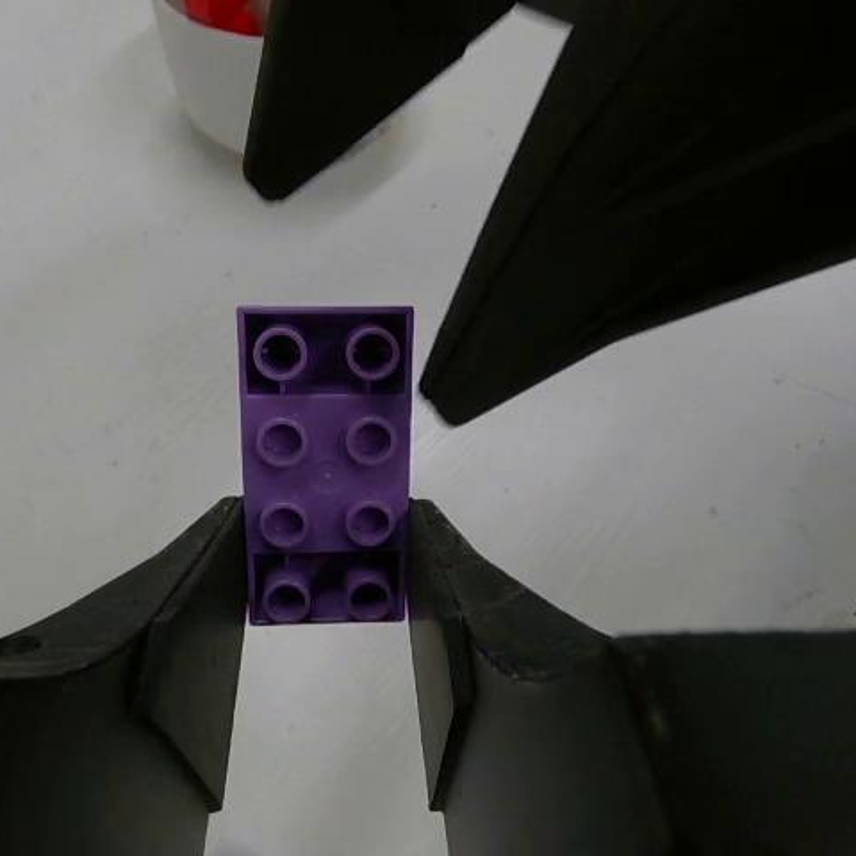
A gripper closing on the purple lego at [325, 418] needs an opening of about 1.3 inches.
Physically, the purple lego at [325, 418] is about 2.5 inches in length.
In the real scene, the purple lego at [325, 418] and the white dish at [197, 98] are separated by 12.9 inches, point to point.
The distance from the camera to the purple lego at [325, 418] is 5.2 inches.
